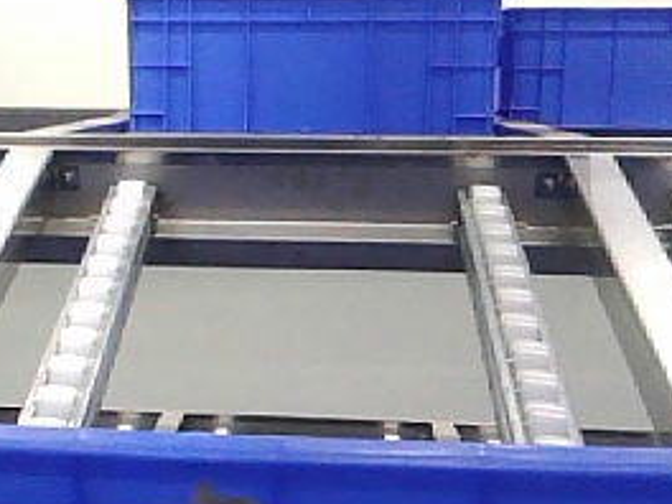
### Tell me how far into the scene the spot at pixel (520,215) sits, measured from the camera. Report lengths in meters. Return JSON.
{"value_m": 1.105}

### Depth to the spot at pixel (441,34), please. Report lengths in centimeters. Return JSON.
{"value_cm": 146.2}

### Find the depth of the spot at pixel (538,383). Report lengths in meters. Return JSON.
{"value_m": 0.801}

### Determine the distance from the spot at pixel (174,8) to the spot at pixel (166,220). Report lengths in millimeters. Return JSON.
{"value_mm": 423}

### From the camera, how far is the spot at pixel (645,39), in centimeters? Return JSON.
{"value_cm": 180.5}

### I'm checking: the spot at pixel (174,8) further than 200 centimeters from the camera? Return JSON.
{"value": false}

